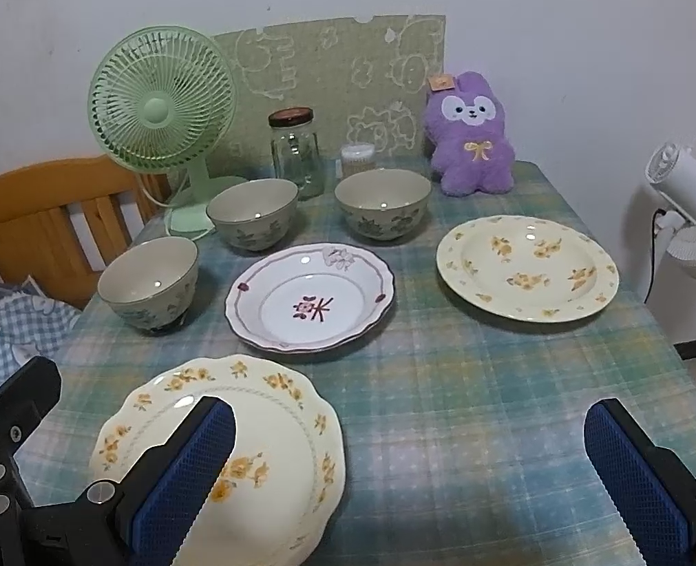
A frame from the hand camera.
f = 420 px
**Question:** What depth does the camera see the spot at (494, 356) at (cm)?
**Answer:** It's 37.2 cm away.

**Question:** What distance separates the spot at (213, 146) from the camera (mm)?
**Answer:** The camera is 572 mm from the spot at (213, 146).

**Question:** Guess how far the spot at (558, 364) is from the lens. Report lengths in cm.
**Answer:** About 35.1 cm.

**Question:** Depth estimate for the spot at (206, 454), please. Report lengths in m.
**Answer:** Around 0.095 m.

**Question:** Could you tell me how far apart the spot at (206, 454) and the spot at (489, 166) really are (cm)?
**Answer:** It's about 61.6 cm.

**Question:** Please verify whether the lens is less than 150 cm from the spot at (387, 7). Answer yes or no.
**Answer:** yes

